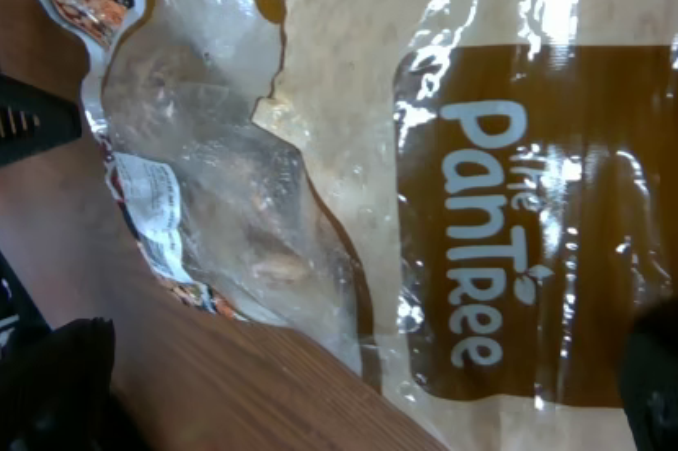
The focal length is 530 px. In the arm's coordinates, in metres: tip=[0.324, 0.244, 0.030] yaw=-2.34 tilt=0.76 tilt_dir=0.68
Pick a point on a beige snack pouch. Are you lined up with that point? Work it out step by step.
Beige snack pouch: pixel (566, 105)
Going straight down, the gripper lands at: (429, 305)
Gap right in the image ~ 0.018 m
Gap up in the image ~ 0.044 m
Image right, in the arm's axes = (cos(yaw), sin(yaw)) = (cos(-2.34), sin(-2.34)) = (-0.696, -0.718)
Image up, in the arm's axes = (-sin(yaw), cos(yaw)) = (0.718, -0.696)
Move = gap right * image right + gap up * image up = 0.018 * (-0.696, -0.718) + 0.044 * (0.718, -0.696) = (0.019, -0.044) m
Target = tip + move = (0.324, 0.244) + (0.019, -0.044) = (0.343, 0.200) m
Distance to move = sqrt(0.019**2 + (-0.044)**2) = 0.048 m
Lined up (within 0.02 m)? 0.048 >= 0.02, so no
